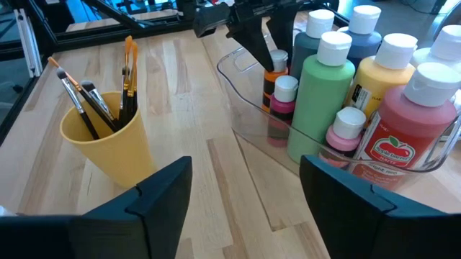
<question>Assuming x increases rightward, does the yellow cup have a larger x-coordinate than the image's centre pixel?</question>
<answer>no</answer>
<question>Putting the yellow cup and the bottle at (x=328, y=70) in a lunchbox without changing their sideways order in the image, on which side does the yellow cup end up: left or right?</question>
<answer>left</answer>
